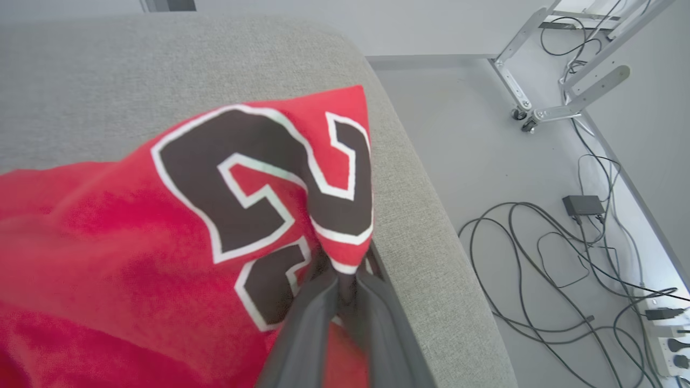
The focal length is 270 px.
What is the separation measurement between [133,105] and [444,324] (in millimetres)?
276

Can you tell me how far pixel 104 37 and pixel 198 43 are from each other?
0.257 ft

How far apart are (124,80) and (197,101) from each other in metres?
0.060

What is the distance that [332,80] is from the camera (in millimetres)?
276

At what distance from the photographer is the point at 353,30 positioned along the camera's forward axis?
64.0cm

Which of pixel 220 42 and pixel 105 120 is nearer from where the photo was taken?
pixel 105 120

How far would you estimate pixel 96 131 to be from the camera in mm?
186

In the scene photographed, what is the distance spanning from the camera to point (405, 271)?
0.590 ft

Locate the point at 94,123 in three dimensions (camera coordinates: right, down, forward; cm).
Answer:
(-18.2, -5.1, 18.9)

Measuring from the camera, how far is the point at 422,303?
6.79 inches

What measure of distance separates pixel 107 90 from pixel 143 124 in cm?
4.6

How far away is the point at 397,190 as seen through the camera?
0.210 m

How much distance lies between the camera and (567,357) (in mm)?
541

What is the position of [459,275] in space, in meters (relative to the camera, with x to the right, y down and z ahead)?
(0.081, 0.058, 0.189)

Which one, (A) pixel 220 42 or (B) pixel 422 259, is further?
(A) pixel 220 42

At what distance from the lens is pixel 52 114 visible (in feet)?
0.602

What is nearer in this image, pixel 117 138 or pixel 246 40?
pixel 117 138
